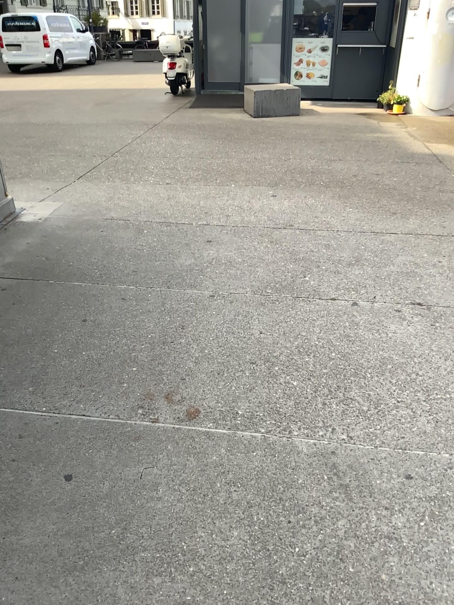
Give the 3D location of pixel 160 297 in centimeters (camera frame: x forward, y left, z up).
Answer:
(298, 39, -1)

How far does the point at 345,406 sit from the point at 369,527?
0.58 m

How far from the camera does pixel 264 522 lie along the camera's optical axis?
63.3 inches

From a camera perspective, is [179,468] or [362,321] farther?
[362,321]

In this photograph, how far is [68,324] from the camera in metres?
2.73

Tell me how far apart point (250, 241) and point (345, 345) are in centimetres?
148

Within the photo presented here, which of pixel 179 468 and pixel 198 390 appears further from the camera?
pixel 198 390

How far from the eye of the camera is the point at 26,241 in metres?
3.82

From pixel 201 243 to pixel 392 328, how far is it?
1627mm

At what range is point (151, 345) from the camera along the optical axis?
8.32 ft

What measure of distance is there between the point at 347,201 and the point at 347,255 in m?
1.25

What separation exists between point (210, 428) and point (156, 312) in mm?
990

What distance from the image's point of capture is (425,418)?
2.04 metres

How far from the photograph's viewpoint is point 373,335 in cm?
259

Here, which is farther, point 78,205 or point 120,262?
point 78,205

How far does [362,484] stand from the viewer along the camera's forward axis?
174 centimetres

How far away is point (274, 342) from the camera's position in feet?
8.34

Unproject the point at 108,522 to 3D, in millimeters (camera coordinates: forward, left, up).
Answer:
(1613, 376, -727)

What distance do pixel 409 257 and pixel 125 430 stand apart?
2.37 metres

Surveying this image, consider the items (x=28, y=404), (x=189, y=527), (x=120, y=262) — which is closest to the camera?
(x=189, y=527)

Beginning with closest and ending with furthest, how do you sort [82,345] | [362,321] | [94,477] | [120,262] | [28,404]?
[94,477]
[28,404]
[82,345]
[362,321]
[120,262]

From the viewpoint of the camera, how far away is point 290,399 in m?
2.16

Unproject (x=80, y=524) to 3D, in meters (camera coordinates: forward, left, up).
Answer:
(1.61, 0.47, -0.73)
